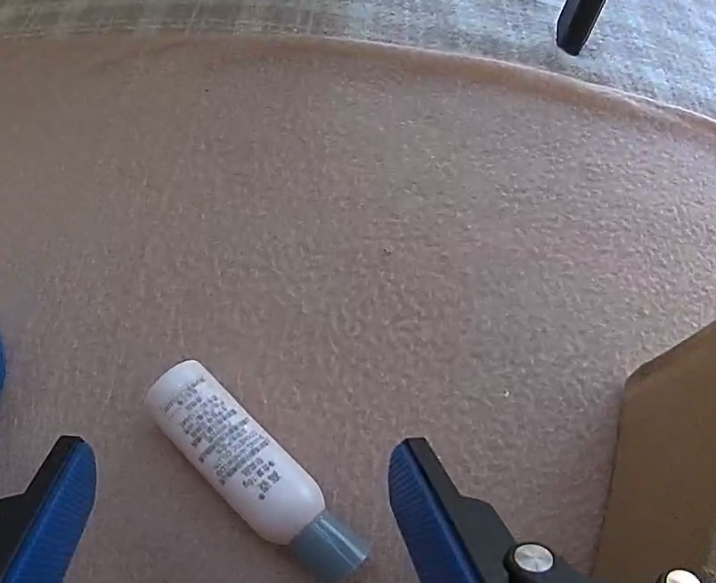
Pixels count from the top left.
[INFO] which farther the spot at pixel (367, 76) or the open cardboard box seen at (682, 461): the spot at pixel (367, 76)
[INFO] straight-line distance the open cardboard box seen at (682, 461) to the grey cap seen at (330, 547): 9 centimeters
[INFO] estimated 3D distance, the spot at pixel (360, 107) to the spot at pixel (5, 489): 18 centimeters
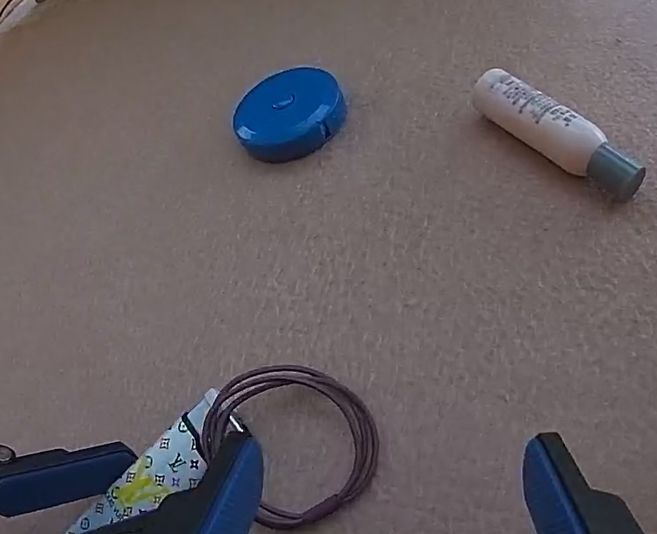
[INFO] which farther the spot at pixel (338, 284) or the lighter seen at (150, 470): the spot at pixel (338, 284)
[INFO] straight-line distance the spot at pixel (113, 233) to the lighter seen at (150, 470): 12 centimeters
[INFO] estimated 3D distance, the spot at pixel (504, 517) to the spot at pixel (399, 311): 7 centimeters
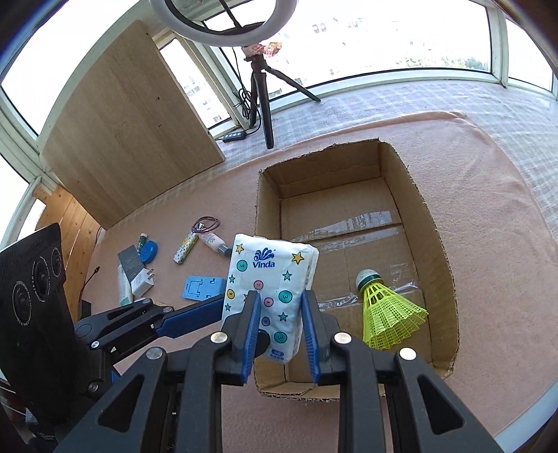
[INFO] which farther the box seen at (420, 232) or the yellow shuttlecock seen at (387, 309): the box
[INFO] straight-line distance the yellow shuttlecock seen at (387, 309) to the box seen at (420, 232): 9 centimeters
[INFO] estimated 3D distance, the spot at pixel (333, 116) to the spot at pixel (438, 125): 22 centimeters
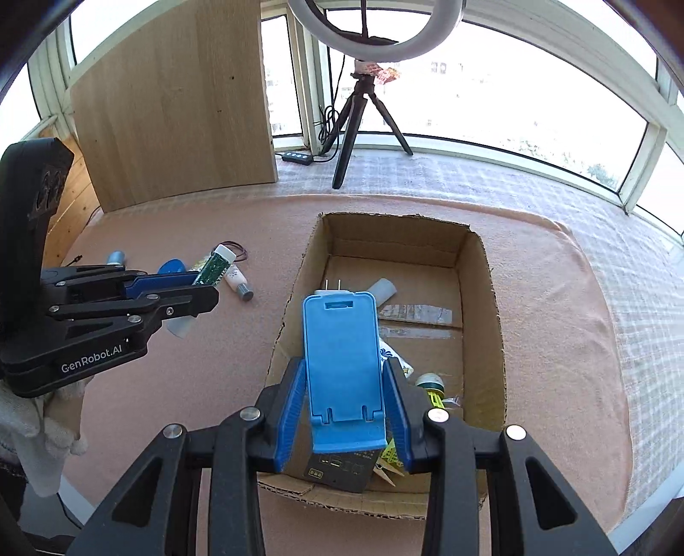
[INFO] which farther the open brown cardboard box seen at (481, 273) or the spot at pixel (292, 252): the spot at pixel (292, 252)
[INFO] straight-line distance the open brown cardboard box seen at (481, 273) to the spot at pixel (158, 242): 48 centimeters
[INFO] estimated 3D distance, the spot at pixel (358, 251) to the spot at pixel (393, 220): 6 centimeters
